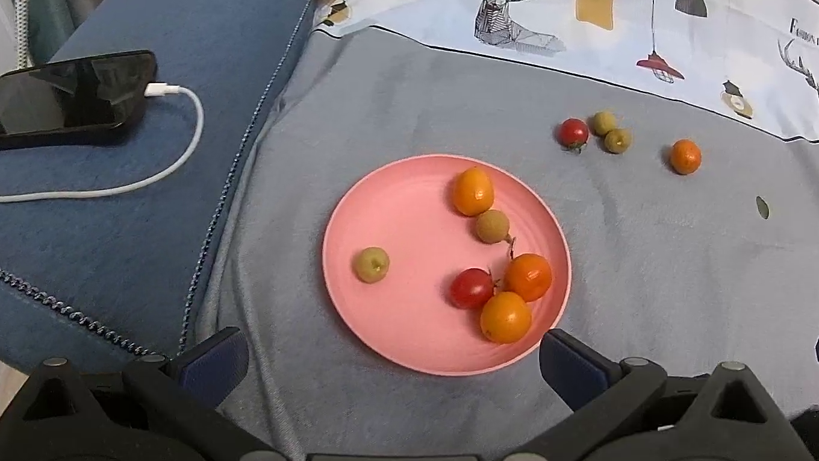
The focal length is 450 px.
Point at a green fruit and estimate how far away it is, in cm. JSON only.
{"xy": [371, 264], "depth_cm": 33.9}
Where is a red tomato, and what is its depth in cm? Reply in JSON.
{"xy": [471, 288], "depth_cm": 32.5}
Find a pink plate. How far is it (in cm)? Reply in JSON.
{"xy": [397, 340], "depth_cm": 32.2}
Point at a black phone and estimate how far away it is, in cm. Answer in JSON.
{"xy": [69, 102], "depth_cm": 22.9}
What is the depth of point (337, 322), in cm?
32.8
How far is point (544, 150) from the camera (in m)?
0.440
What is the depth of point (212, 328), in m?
0.300
